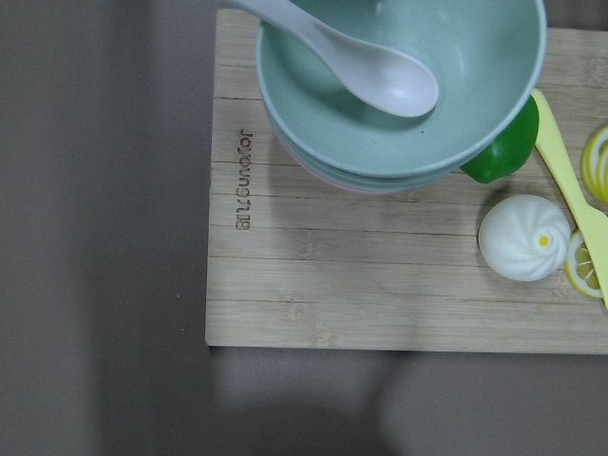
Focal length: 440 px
The spot at pixel (465, 434) nearer to the lens than the spot at pixel (547, 252)?
No.
The spot at pixel (483, 351) nearer to the lens than the spot at pixel (269, 52)?
No.
The spot at pixel (161, 406) nearer to the lens than the spot at pixel (424, 132)?
No.
